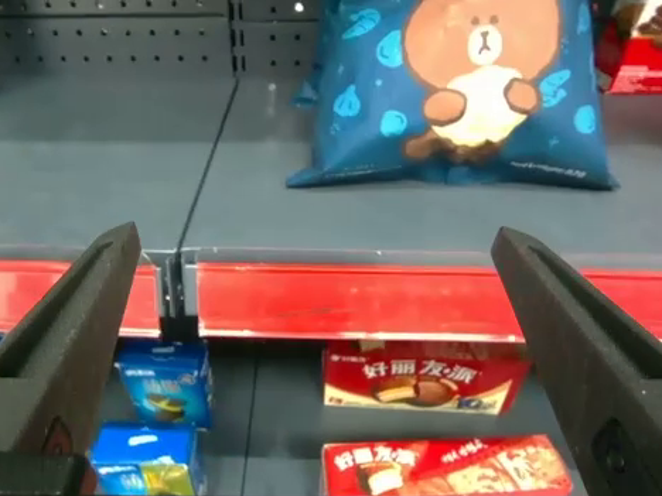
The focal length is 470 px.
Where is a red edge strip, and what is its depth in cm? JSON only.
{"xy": [262, 301], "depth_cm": 25.5}
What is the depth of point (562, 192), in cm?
29.7
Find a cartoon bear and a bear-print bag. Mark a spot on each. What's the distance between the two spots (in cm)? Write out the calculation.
Cartoon bear: pixel (481, 43), depth ≈ 25.9 cm
Bear-print bag: pixel (460, 103), depth ≈ 26.5 cm
Difference in the image plane ≈ 3.3 cm
Depth difference = 26.5 − 25.9 = 0.6 cm
Total distance = √(difference in the image plane² + depth difference²) = √(3.3² + 0.6²) = 3.4 cm
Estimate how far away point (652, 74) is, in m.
0.420
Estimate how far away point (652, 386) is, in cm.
7.6
